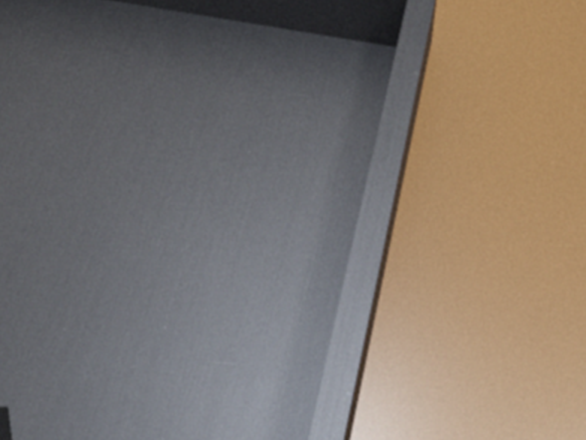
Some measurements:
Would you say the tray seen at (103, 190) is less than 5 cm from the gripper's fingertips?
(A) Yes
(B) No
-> B
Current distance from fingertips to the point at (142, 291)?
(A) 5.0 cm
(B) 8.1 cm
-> A
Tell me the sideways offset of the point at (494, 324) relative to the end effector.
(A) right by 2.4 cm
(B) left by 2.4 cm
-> A
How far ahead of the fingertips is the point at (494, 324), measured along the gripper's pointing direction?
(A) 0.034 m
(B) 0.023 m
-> B
